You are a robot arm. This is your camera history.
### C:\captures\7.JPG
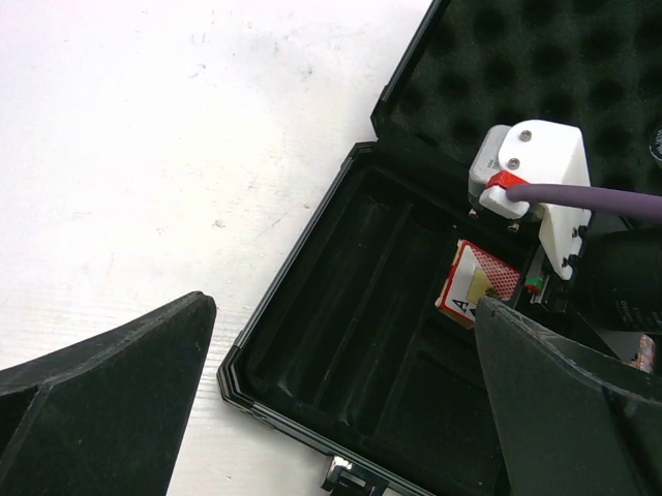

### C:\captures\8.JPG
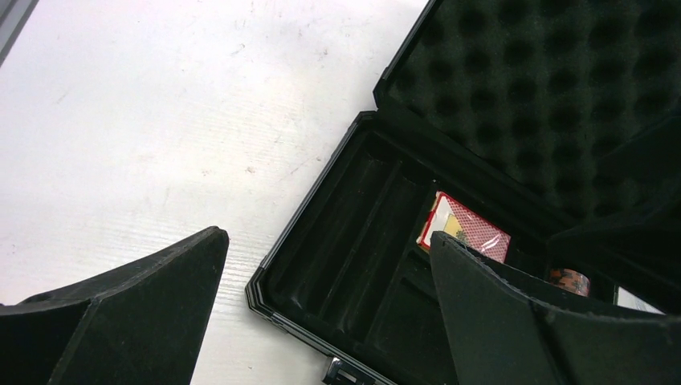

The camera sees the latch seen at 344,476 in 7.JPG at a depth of 25 centimeters.
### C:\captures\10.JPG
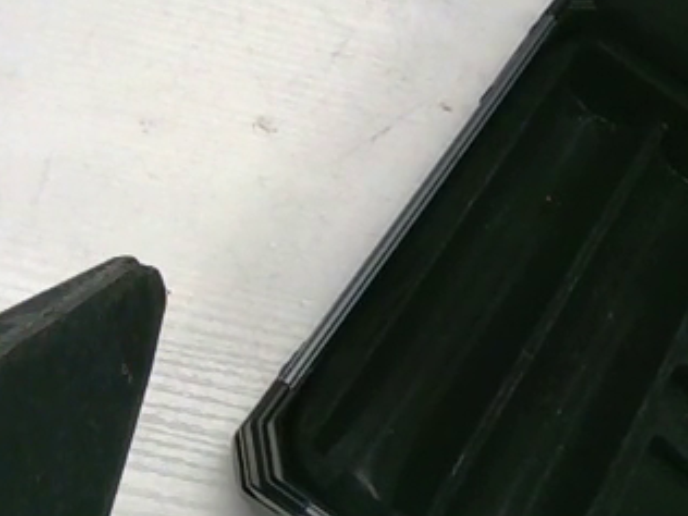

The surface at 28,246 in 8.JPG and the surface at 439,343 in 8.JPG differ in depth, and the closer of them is the surface at 28,246 in 8.JPG.
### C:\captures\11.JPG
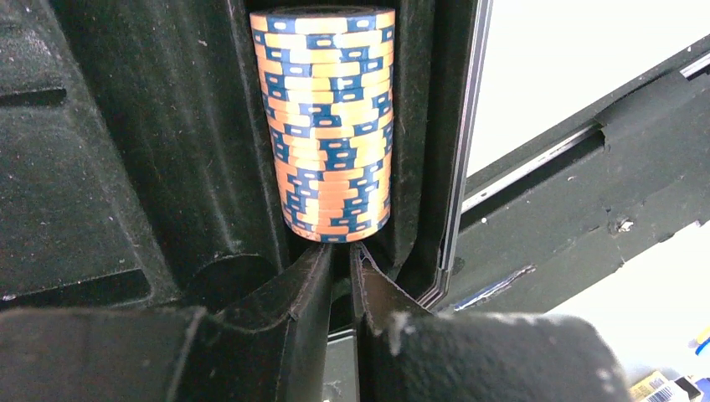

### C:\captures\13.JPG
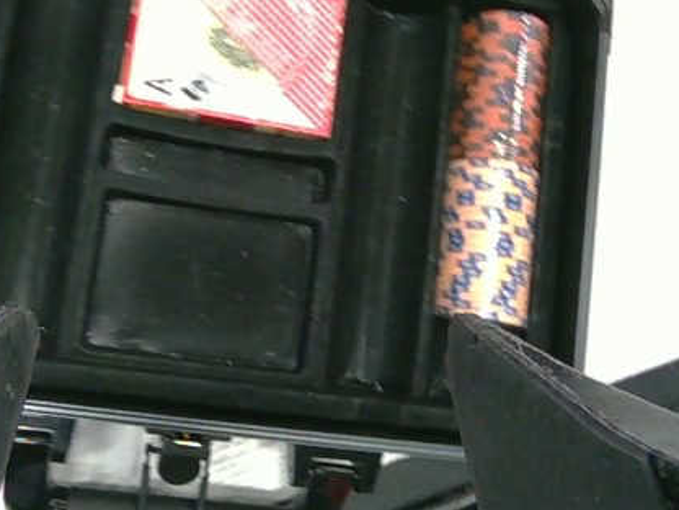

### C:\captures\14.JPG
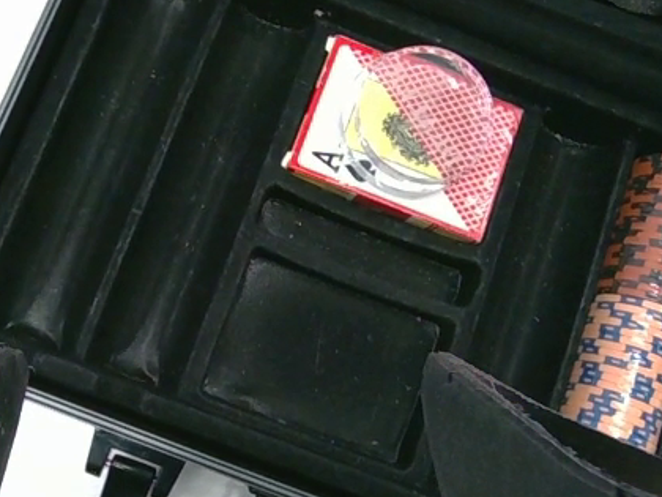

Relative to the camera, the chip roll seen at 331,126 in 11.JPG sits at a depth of 10 centimeters.
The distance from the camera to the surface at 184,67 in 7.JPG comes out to 39 centimeters.
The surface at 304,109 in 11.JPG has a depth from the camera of 10 centimeters.
